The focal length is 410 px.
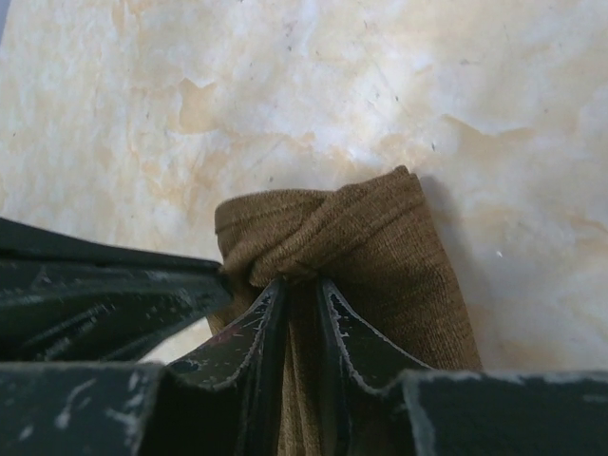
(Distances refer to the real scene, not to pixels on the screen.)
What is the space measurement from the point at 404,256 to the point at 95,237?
231mm

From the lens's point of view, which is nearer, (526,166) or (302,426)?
(526,166)

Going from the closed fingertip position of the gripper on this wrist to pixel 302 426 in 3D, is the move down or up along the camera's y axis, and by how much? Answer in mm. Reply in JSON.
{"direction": "down", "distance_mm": 48}

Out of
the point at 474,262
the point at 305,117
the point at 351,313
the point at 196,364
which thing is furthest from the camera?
the point at 305,117

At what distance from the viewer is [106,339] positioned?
0.130 m

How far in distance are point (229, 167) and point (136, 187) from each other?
0.083 m

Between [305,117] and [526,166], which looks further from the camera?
[305,117]

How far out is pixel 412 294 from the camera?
129mm

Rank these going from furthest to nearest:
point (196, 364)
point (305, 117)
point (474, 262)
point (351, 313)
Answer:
point (305, 117)
point (474, 262)
point (351, 313)
point (196, 364)

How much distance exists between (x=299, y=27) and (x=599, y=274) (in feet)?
0.472

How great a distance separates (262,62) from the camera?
0.188 metres

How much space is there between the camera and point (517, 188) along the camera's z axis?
120 mm

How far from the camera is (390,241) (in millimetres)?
129

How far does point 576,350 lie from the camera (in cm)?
11.0

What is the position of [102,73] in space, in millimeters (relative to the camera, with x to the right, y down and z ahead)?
(-138, -106, 283)

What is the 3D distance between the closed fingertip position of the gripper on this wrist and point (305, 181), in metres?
0.046

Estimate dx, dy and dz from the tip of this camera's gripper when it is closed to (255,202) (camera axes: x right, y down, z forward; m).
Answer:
(-0.017, -0.031, 0.002)

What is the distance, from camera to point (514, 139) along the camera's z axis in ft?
0.398

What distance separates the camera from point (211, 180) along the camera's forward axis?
0.207 meters

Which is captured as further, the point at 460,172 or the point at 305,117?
the point at 305,117

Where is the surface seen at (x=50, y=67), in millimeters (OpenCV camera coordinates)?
(-207, -131, 337)

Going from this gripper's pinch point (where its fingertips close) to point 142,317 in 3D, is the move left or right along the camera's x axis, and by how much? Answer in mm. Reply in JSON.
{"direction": "left", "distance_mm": 51}

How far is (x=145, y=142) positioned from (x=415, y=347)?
0.196m

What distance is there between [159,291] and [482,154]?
0.108 m

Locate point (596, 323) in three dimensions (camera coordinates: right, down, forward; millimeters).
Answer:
(79, 26, 107)

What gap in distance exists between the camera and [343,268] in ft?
0.446

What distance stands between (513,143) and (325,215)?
0.200 feet
